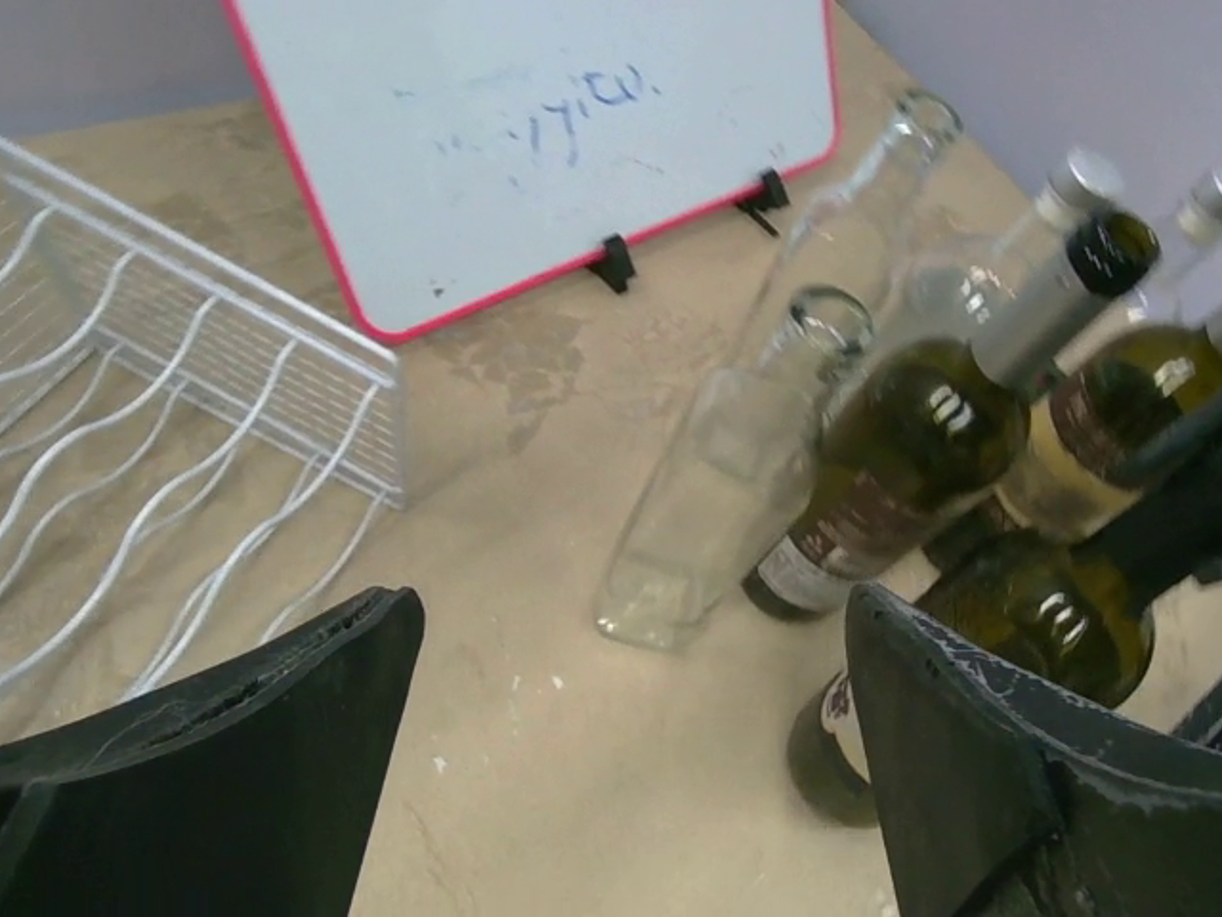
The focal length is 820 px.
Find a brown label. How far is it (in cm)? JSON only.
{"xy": [1089, 440], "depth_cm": 41.4}
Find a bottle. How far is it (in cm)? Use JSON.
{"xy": [919, 444], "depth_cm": 33.7}
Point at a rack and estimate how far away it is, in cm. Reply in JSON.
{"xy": [100, 386], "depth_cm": 44.9}
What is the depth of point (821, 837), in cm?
43.6
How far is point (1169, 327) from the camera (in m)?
0.39
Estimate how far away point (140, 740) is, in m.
0.08
